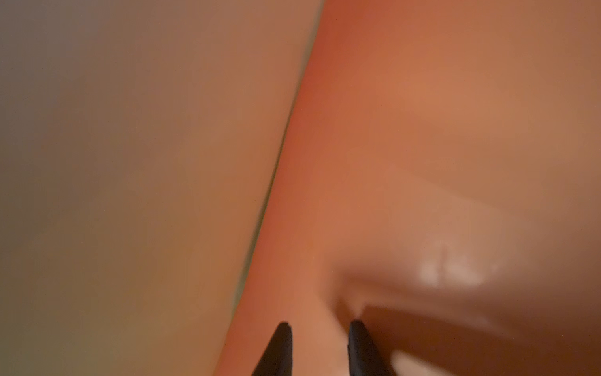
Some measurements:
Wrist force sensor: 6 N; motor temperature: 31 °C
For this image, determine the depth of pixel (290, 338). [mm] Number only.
92
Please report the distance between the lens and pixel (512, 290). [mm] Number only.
66
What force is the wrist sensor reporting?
The wrist force sensor is reporting 6 N.
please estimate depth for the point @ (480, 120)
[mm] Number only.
66
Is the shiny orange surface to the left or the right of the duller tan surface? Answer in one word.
Right
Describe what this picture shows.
A blurry close-up shows a shiny orange-red surface beside a duller tan one, with two dark gripper tips at the bottom edge.
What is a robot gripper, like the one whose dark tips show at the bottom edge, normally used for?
It is used for grasping and holding objects.
